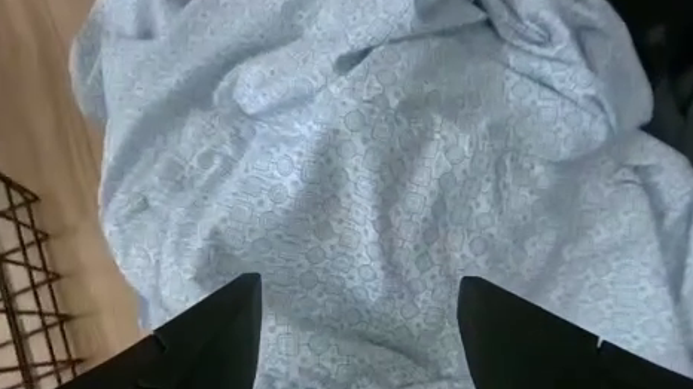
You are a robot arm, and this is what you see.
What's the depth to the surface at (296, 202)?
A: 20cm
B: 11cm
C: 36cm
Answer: A
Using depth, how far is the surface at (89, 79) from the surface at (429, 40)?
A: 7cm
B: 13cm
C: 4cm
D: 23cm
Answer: D
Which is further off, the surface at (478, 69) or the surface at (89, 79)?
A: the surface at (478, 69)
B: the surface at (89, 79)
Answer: B
